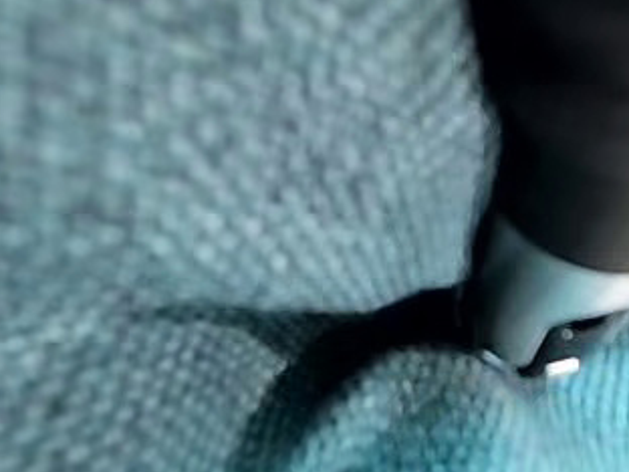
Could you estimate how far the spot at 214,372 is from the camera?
6.5 cm

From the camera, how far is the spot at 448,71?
6.0 cm

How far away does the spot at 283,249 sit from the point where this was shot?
6.2 cm

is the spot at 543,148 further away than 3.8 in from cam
no

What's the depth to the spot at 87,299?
5.8 cm

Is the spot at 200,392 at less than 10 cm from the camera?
yes

